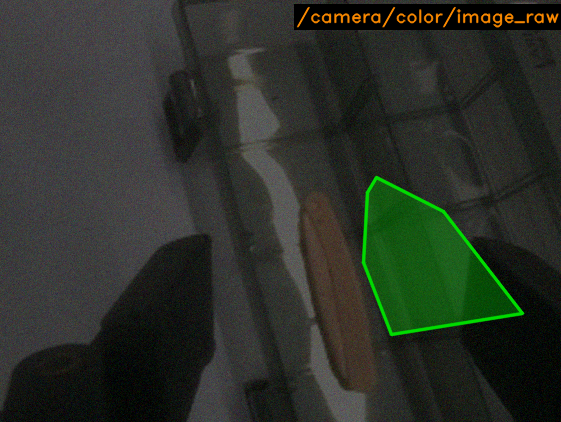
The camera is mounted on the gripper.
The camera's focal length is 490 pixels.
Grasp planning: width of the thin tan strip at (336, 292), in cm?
2.0 cm
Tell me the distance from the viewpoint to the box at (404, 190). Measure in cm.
18.1 cm
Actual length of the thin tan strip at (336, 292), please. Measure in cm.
8.0 cm
